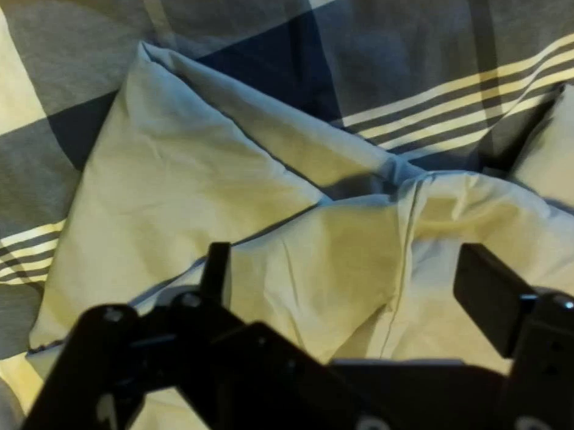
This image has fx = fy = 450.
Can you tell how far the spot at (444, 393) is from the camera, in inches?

It's about 3.5 in away.

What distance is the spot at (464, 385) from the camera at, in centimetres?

About 9.2 cm from the camera.

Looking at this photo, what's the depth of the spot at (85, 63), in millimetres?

I'd say 234 mm.

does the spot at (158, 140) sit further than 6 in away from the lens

Yes.

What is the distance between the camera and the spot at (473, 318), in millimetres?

It's roughly 151 mm from the lens.

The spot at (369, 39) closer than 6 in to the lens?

No.

